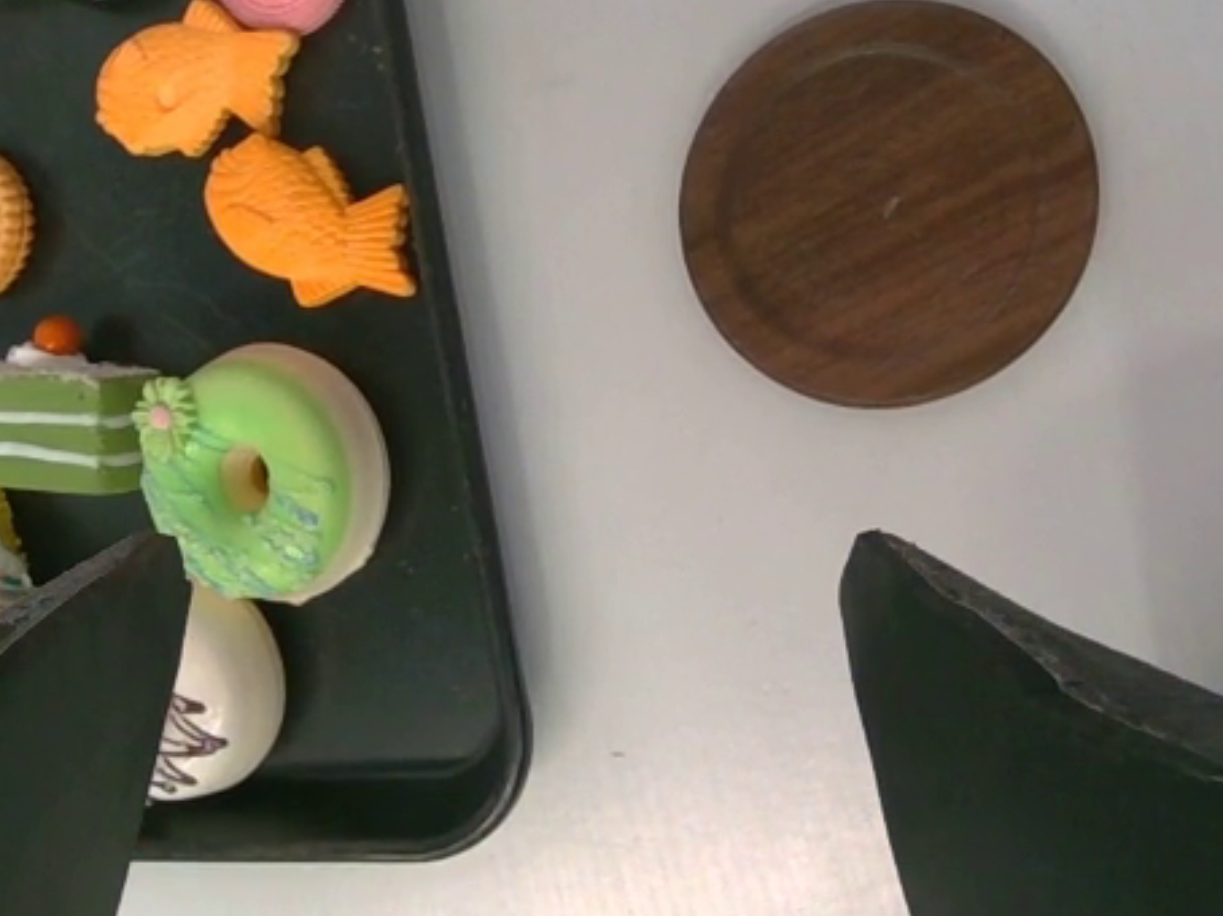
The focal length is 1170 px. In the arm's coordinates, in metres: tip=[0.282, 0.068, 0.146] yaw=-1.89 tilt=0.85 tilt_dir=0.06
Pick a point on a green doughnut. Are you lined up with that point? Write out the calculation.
Green doughnut: pixel (268, 462)
Where the gripper would land, going straight down: (743, 425)
Gap right in the image ≈ -0.117 m
Gap up in the image ≈ -0.012 m
Image right, in the arm's axes = (cos(yaw), sin(yaw)) = (cos(-1.89), sin(-1.89)) = (-0.314, -0.949)
Image up, in the arm's axes = (-sin(yaw), cos(yaw)) = (0.949, -0.314)
Move = gap right × image right + gap up × image up = -0.117 × (-0.314, -0.949) + (-0.012) × (0.949, -0.314) = (0.025, 0.115) m
Goal = tip + move = (0.282, 0.068) + (0.025, 0.115) = (0.307, 0.183) m
Length of the move = √(0.025² + 0.115²) = 0.118 m
Lined up (within 0.02 m)? 0.118 ≥ 0.02, so no
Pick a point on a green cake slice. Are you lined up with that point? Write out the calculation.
Green cake slice: pixel (36, 421)
Where the gripper would land, going straight down: (743, 425)
Gap right in the image ≈ -0.194 m
Gap up in the image ≈ -0.006 m
Image right, in the arm's axes = (cos(yaw), sin(yaw)) = (cos(-1.89), sin(-1.89)) = (-0.314, -0.949)
Image up, in the arm's axes = (-sin(yaw), cos(yaw)) = (0.949, -0.314)
Move = gap right × image right + gap up × image up = -0.194 × (-0.314, -0.949) + (-0.006) × (0.949, -0.314) = (0.055, 0.186) m
Goal = tip + move = (0.282, 0.068) + (0.055, 0.186) = (0.337, 0.254) m
Length of the move = √(0.055² + 0.186²) = 0.194 m
Lined up (within 0.02 m)? 0.194 ≥ 0.02, so no
